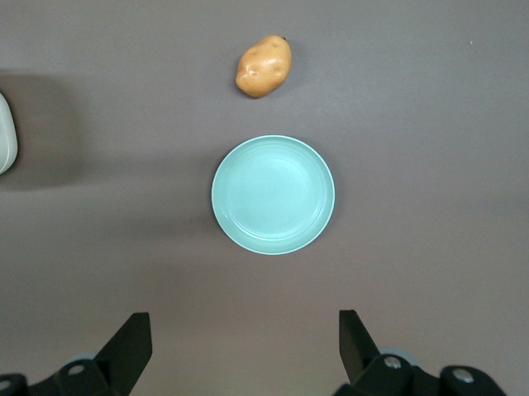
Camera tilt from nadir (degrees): 13°
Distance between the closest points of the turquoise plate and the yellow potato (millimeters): 60 mm
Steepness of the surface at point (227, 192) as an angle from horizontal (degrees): 11°
